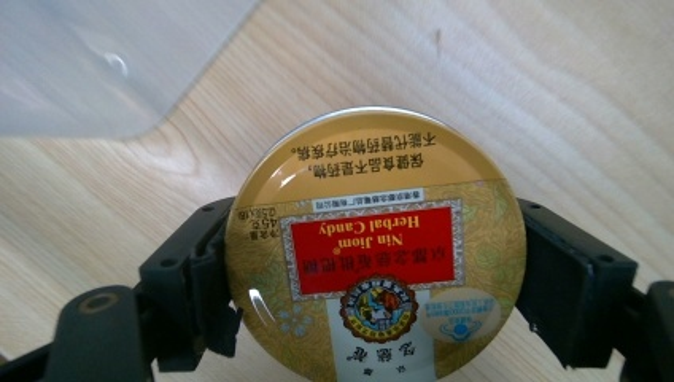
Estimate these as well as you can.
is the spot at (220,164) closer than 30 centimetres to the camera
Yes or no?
Yes
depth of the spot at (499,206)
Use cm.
7.4 centimetres, roughly.
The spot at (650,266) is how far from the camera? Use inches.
Looks like 5.4 inches.
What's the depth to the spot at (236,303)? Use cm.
The camera is 7.8 centimetres from the spot at (236,303).
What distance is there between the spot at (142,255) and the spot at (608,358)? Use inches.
Approximately 6.1 inches.
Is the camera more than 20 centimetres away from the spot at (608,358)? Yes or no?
No
